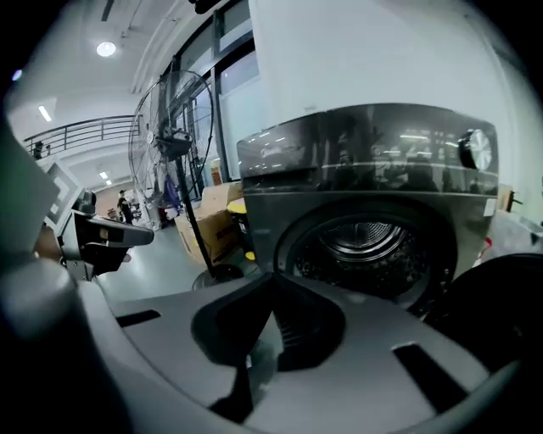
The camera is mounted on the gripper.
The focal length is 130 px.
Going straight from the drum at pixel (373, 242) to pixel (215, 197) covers 143 cm.
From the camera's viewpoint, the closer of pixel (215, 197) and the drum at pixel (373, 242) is the drum at pixel (373, 242).
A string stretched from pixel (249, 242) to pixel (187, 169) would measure 223 cm.
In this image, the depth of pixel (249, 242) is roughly 108 cm.
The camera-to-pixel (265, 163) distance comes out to 26 cm.
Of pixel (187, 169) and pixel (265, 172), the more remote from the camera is pixel (187, 169).
